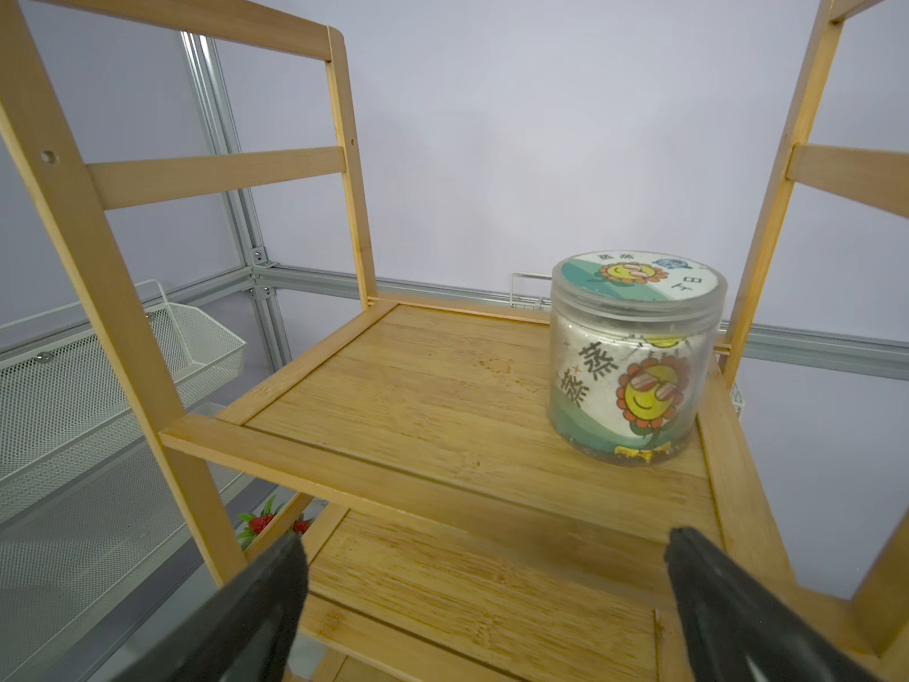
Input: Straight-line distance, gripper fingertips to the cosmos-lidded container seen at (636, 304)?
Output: The distance from the fingertips to the cosmos-lidded container seen at (636, 304) is 11.2 centimeters.
